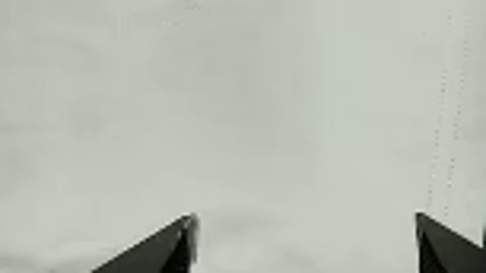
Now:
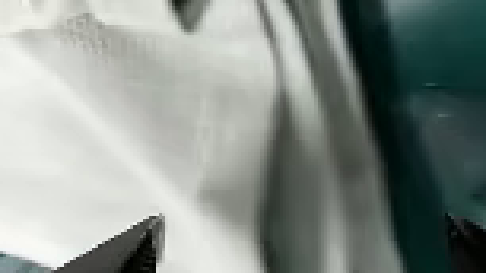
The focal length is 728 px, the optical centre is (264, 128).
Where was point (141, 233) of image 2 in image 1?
on the gripper
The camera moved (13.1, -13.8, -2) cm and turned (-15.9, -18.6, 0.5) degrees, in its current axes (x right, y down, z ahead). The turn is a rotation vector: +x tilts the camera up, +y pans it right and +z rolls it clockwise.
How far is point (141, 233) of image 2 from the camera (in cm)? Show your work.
Same point in image 1: it moves with the camera, so can't triangulate
Depth: about 15.5 cm
